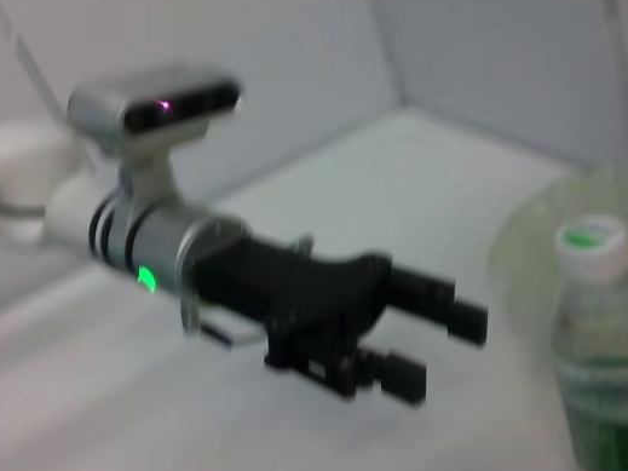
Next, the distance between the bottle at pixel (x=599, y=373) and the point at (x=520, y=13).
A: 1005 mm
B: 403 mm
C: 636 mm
B
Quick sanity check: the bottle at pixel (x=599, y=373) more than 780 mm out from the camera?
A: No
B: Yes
A
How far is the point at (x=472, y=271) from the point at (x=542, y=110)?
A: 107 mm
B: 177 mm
B
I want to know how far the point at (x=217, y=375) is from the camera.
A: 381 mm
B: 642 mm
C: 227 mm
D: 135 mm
B
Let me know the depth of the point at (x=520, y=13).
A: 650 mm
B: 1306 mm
A
